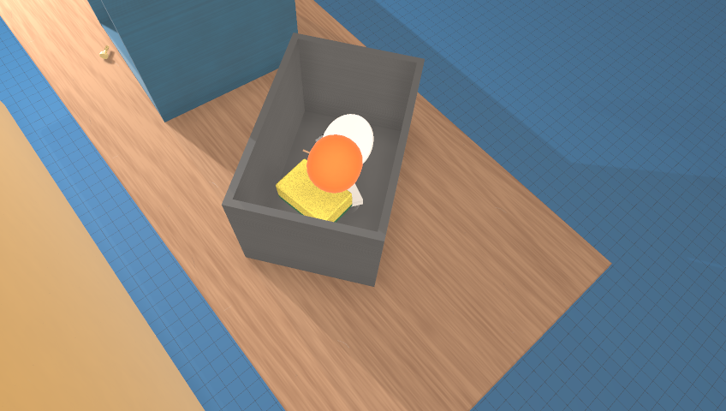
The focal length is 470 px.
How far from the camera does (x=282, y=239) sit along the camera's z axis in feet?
2.042

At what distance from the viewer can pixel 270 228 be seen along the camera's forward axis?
599 mm

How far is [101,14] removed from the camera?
2.971 feet

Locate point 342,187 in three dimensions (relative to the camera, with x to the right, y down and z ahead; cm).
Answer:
(-2.7, -2.5, 63.8)

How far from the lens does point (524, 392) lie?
129.2cm

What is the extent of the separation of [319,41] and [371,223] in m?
0.286

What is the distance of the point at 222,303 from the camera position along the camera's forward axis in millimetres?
685

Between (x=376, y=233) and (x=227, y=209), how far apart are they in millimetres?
184

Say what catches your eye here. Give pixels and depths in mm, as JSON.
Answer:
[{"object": "sponge", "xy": [312, 196], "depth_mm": 678}]

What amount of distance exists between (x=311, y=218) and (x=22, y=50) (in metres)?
1.813

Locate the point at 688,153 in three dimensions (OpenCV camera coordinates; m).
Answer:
(1.166, -0.185, 1.699)

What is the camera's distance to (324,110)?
32.92 inches

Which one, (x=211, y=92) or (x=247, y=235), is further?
(x=211, y=92)

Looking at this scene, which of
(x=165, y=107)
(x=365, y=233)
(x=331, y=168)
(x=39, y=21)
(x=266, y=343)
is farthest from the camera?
(x=39, y=21)

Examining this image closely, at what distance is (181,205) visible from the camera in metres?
0.755

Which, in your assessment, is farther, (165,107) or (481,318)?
(165,107)

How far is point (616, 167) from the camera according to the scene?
1.656 metres

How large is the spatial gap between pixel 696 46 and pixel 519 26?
735 millimetres
